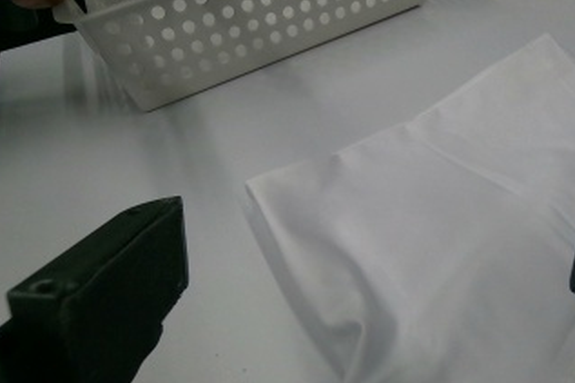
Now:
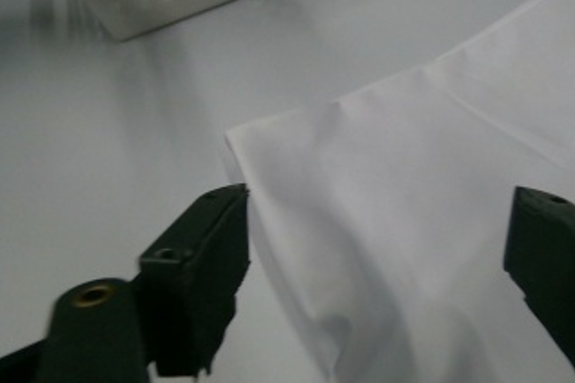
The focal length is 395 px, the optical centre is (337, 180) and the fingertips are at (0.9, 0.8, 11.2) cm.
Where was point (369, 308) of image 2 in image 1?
[375, 315]
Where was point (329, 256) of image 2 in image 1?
[339, 276]
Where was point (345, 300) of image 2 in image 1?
[356, 309]
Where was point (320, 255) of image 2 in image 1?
[331, 274]
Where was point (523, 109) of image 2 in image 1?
[487, 154]
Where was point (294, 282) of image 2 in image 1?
[311, 297]
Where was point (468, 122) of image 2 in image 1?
[445, 166]
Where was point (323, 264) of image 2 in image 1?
[335, 282]
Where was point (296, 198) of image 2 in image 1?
[308, 232]
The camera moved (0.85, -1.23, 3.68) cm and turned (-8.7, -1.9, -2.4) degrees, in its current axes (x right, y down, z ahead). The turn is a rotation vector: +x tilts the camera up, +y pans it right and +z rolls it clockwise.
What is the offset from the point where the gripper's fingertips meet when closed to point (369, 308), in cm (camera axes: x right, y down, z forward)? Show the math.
In image 1: (375, 315)
Lens distortion: small
Corrected for the turn = (375, 315) rotated by (8.7, 1.9, 2.4) degrees = (382, 253)
Disparity in y = 253 − 308 = -55 px
Pixels from centre = 253 − 180 = 73 px
Depth = (focal length × move down − pixels from centre × move ahead) / disparity = (395 × (-1.23) − 73 × 3.68) / (-55) = (-485.85 − 268.64) / (-55) = -754.49 / (-55) = 13.7 cm
Right of the camera = (x − centre x) × depth / focal length = (369 − 337) × 13.7 / 395 = 1.1 cm
Down from the camera = (y − centre y) × depth / focal length = (308 − 180) × 13.7 / 395 = 4.4 cm
Offset = (right, down, depth) − fingertips = (1.1, 4.4, 13.7) − (0.9, 0.8, 11.2) = (0.2, 3.6, 2.5) cm
Would closing now pinch that exact spot? no
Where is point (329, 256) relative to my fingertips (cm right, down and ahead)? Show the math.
In image 1: (339, 276)
Lens distortion: small
Corrected for the turn = (339, 276) rotated by (8.7, 1.9, 2.4) degrees = (349, 215)
Disparity in y = 215 − 256 = -41 px
Pixels from centre = 215 − 180 = 35 px
Depth = (focal length × move down − pixels from centre × move ahead) / disparity = (395 × (-1.23) − 35 × 3.68) / (-41) = (-485.85 − 128.8) / (-41) = -614.65 / (-41) = 15.0 cm
Right of the camera = (x − centre x) × depth / focal length = (329 − 337) × 15.0 / 395 = -0.3 cm
Down from the camera = (y − centre y) × depth / focal length = (256 − 180) × 15.0 / 395 = 2.9 cm
Offset = (right, down, depth) − fingertips = (-0.3, 2.9, 15.0) − (0.9, 0.8, 11.2) = (-1.2, 2.1, 3.8) cm
Would closing now pinch that exact spot? no
